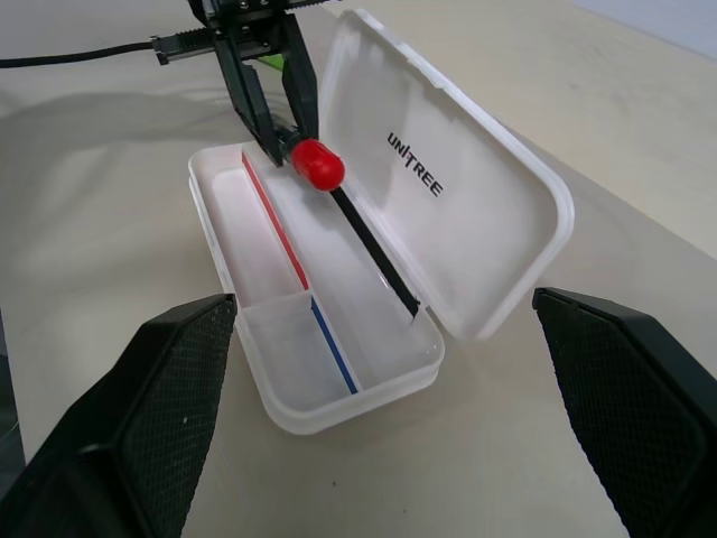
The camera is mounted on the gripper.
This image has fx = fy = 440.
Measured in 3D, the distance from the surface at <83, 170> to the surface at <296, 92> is 170mm.
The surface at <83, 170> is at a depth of 305mm.
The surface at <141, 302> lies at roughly 231mm from the camera.
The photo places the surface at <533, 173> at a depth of 170mm.
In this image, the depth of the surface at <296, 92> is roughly 245mm.
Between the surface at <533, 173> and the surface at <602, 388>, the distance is 114mm.
